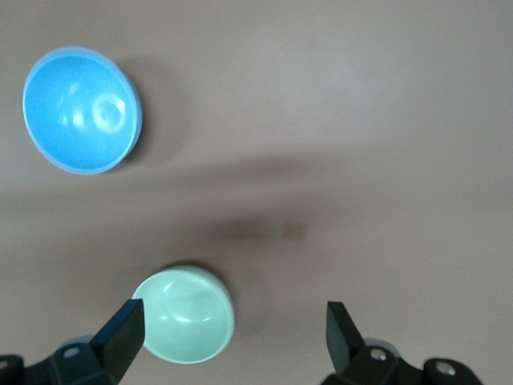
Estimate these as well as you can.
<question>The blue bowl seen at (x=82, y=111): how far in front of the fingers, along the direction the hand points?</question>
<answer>Around 23.8 centimeters forward.</answer>
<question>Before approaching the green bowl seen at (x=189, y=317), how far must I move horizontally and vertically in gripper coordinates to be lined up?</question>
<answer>Move the gripper 8.4 centimeters to the left and 14.4 centimeters down.</answer>
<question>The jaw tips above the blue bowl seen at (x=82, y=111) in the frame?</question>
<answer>No.</answer>
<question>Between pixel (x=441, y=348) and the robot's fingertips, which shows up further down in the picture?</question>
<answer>In the picture, pixel (x=441, y=348) appears further down.</answer>
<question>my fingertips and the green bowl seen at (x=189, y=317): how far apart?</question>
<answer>30.5 centimeters.</answer>
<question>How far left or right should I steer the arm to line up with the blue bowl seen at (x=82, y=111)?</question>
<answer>About 20.6 centimeters to the left.</answer>
